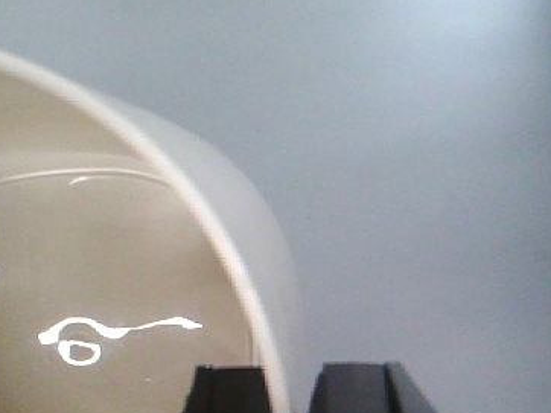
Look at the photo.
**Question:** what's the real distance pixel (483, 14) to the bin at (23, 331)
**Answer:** 135.9 centimetres

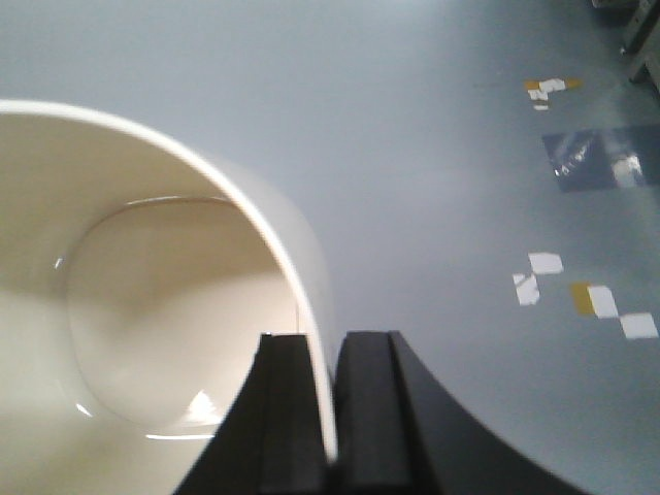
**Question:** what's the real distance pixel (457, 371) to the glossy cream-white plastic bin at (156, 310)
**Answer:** 96.2 centimetres

